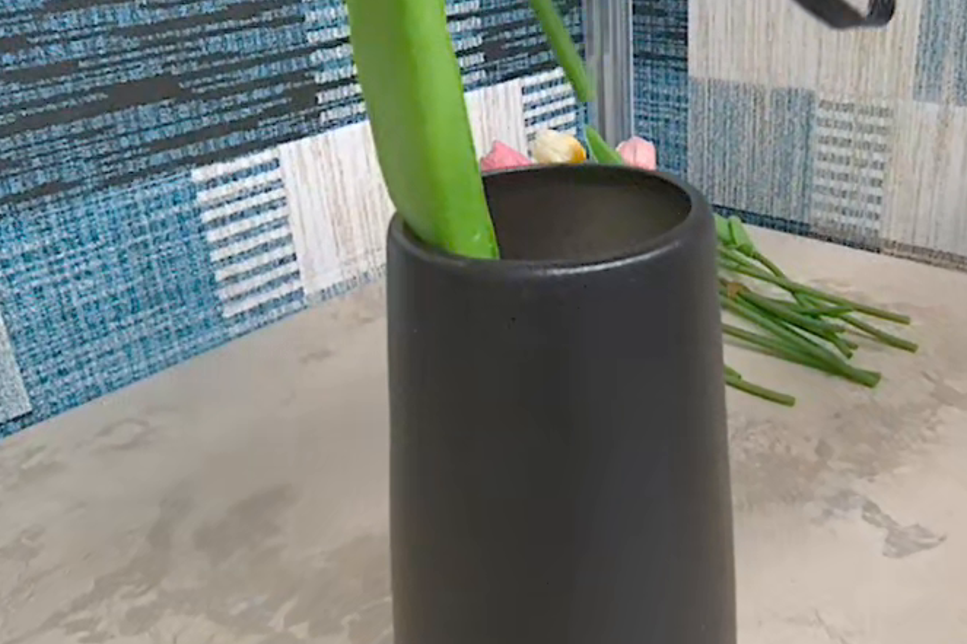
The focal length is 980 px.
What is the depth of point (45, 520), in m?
0.506
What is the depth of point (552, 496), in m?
0.199
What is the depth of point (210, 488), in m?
0.527
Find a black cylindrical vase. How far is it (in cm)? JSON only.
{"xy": [557, 389], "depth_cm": 19.0}
